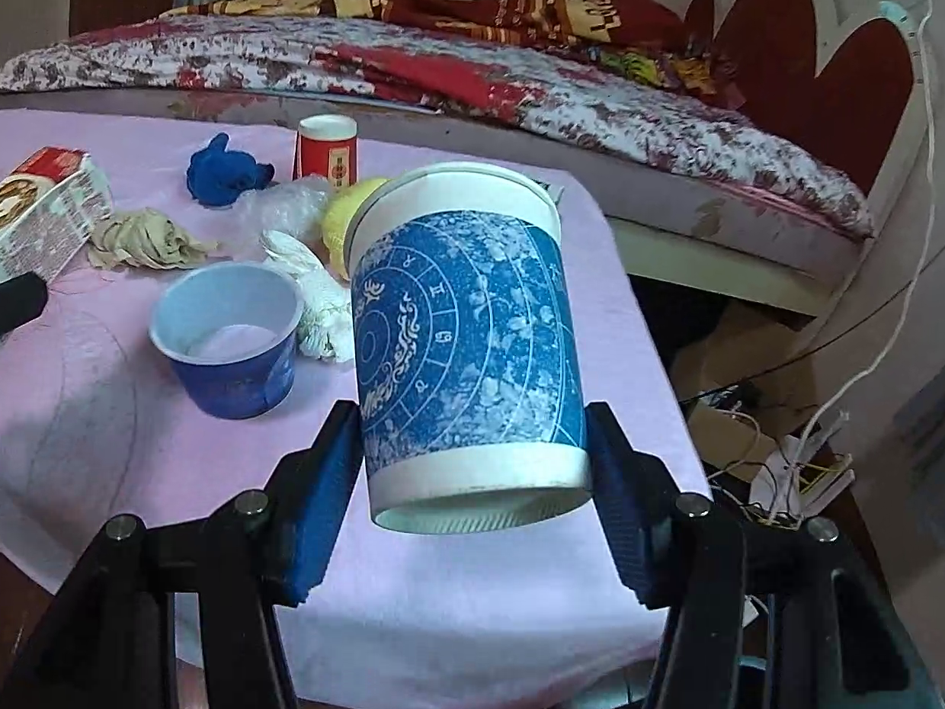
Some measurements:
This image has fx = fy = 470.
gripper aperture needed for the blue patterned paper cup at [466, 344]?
4.9 centimetres.

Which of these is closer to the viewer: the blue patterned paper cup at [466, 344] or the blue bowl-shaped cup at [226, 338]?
The blue patterned paper cup.

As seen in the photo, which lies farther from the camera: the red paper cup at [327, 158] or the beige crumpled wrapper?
The red paper cup.

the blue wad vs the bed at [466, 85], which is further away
The bed.

